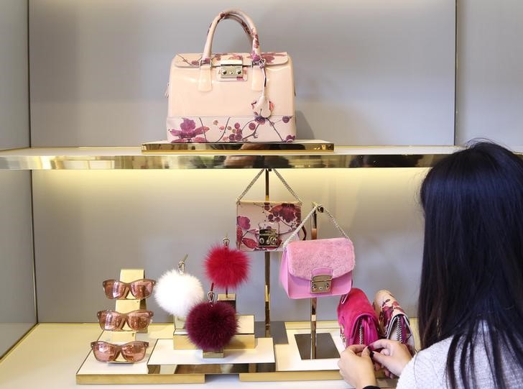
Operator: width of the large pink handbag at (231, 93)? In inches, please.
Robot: Approx. 12.4 inches.
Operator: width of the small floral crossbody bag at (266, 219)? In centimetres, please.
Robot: Approx. 16.2 centimetres.
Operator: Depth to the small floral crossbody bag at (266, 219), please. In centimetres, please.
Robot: Approx. 228.3 centimetres.
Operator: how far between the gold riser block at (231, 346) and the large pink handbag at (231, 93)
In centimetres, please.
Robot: Approx. 62.8 centimetres.
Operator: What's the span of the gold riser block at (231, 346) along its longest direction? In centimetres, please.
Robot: Approx. 20.6 centimetres.
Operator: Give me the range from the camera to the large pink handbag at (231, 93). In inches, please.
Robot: Approx. 84.8 inches.
